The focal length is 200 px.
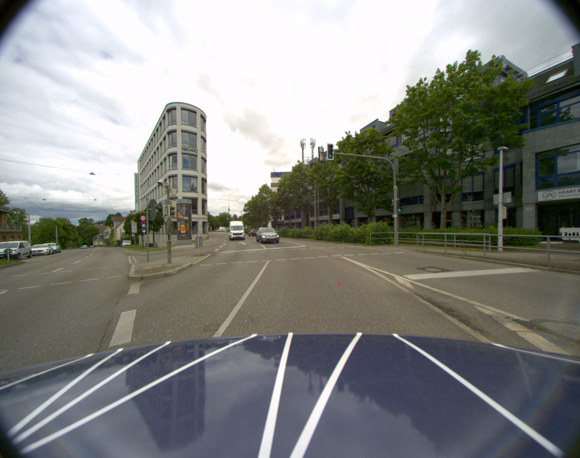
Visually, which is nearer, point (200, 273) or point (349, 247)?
point (200, 273)

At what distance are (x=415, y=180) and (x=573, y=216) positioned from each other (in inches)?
512

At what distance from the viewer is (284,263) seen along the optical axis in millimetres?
9582

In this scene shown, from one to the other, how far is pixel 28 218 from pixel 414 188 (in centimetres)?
12666

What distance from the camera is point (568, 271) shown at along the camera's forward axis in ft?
19.8

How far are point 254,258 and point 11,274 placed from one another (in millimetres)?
12507

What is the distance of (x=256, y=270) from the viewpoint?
27.6ft

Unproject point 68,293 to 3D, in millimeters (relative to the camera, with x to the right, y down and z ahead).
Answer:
(-6928, 1920, 6344)

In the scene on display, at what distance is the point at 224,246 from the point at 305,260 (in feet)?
42.8

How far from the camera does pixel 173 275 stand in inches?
302

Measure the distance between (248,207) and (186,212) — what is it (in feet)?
190

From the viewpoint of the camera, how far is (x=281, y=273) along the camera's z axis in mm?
7554

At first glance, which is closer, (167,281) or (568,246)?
(167,281)

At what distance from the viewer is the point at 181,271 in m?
8.29

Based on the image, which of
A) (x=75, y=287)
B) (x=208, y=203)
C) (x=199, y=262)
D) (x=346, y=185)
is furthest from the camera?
(x=208, y=203)

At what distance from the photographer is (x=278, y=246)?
17854 mm

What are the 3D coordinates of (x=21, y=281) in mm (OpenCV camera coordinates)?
(-11184, 2086, 8450)

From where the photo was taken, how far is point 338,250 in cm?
1336

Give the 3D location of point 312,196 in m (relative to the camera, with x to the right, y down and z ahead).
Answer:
(4.02, -6.66, 38.86)

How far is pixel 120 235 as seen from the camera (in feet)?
226

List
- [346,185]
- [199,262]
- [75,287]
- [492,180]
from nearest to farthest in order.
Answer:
[75,287] → [199,262] → [492,180] → [346,185]

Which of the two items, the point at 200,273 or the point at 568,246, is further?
the point at 568,246

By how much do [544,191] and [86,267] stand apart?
31.1 m
